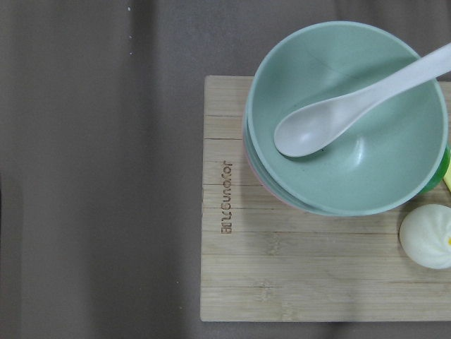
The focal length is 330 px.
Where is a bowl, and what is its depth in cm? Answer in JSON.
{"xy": [387, 157], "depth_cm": 25.6}
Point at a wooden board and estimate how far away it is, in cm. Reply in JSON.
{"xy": [284, 264], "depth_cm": 31.8}
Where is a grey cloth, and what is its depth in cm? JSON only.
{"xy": [102, 77], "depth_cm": 33.1}
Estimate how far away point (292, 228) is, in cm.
32.0
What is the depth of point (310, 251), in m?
0.319
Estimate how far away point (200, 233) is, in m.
0.323
